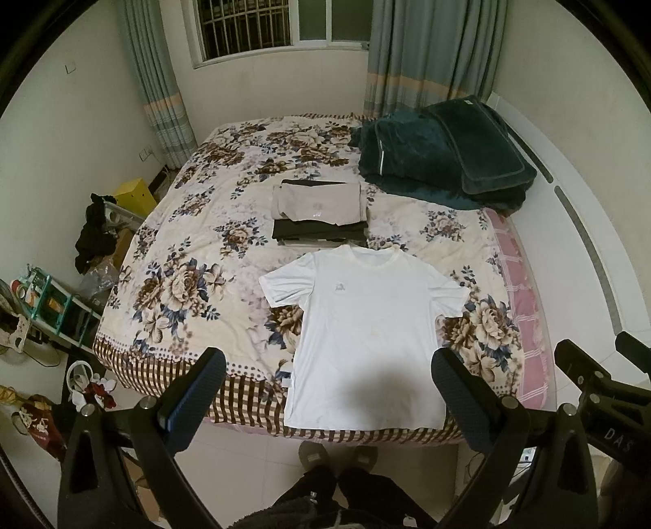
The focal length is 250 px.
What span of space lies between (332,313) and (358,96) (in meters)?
1.60

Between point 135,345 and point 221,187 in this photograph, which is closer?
point 135,345

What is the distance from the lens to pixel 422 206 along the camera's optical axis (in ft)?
3.35

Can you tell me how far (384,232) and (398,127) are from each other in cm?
54.8

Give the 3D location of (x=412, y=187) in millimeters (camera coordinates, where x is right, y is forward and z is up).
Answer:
(386, 1020, 401)

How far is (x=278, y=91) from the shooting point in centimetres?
148.5

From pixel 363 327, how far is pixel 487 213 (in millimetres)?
862

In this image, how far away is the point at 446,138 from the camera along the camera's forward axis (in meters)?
0.96

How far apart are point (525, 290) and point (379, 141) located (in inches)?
37.13

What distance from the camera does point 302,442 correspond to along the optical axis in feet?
3.17

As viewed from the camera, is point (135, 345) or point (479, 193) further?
point (479, 193)

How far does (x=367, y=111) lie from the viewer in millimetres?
1509

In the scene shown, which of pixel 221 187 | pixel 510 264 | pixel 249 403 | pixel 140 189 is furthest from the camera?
pixel 140 189

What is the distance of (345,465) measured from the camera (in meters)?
0.90

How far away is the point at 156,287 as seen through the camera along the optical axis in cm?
83.4

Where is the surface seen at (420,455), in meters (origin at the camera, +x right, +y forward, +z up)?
(0.464, 0.929, -0.879)

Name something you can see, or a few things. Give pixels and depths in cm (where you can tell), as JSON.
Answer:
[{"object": "yellow box", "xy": [134, 197], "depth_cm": 140.0}, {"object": "white T-shirt", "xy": [365, 325], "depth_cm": 76.2}, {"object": "shelf", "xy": [53, 309]}, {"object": "dark green folded blanket", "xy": [439, 154], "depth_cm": 95.3}]

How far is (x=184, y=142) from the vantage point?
1.74m
